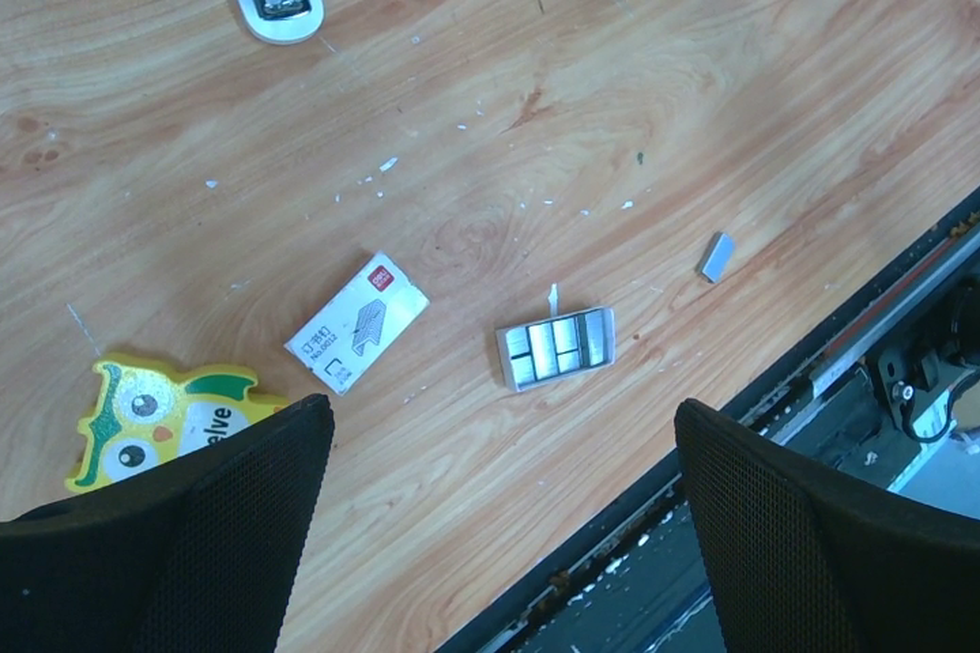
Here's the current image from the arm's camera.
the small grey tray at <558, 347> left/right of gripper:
Right.
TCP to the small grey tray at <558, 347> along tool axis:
10 centimeters.
